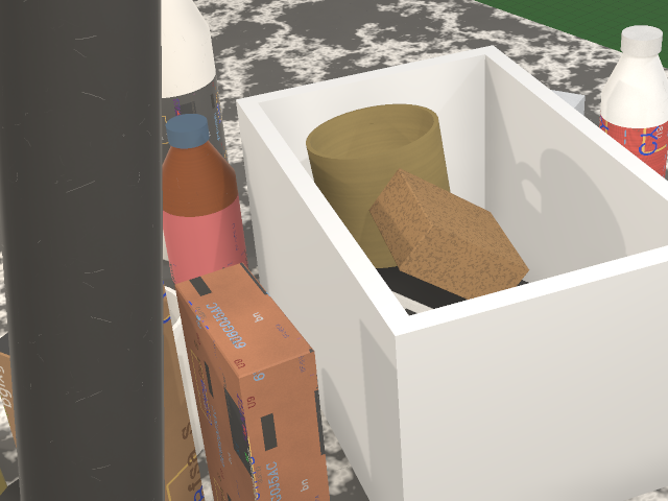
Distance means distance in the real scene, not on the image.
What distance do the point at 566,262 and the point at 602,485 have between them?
176mm

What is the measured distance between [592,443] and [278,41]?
0.798 meters

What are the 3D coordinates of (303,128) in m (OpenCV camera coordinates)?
(-0.022, -0.087, 0.800)

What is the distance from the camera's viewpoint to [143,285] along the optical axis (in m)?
0.349

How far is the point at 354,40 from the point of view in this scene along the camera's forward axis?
51.17 inches

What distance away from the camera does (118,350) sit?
1.151ft

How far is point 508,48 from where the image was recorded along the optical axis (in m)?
1.248

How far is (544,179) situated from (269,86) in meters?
0.502

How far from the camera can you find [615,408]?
62.5cm

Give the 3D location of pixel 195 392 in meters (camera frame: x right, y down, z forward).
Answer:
(-0.078, 0.080, 0.627)

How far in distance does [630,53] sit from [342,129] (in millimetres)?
243

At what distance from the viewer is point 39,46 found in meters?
0.306

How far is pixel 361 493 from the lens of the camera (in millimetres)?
690

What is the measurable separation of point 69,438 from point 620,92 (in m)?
0.607

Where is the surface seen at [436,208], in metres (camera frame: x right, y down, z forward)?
(0.061, -0.025, 0.663)

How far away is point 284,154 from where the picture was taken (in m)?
0.710

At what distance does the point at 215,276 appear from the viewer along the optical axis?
59.3 cm

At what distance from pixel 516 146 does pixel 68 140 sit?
534 millimetres
